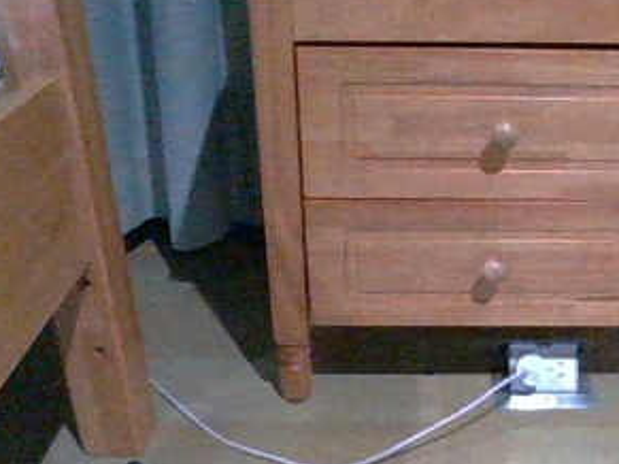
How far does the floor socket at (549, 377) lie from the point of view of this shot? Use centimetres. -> Approximately 93.2 centimetres
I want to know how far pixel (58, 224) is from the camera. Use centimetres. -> Approximately 70.7 centimetres
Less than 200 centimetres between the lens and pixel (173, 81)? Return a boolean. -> True
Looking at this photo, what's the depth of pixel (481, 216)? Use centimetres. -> Approximately 80.3 centimetres
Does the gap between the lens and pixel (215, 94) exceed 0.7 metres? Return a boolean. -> True
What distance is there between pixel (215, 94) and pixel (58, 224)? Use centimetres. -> Approximately 48.5 centimetres
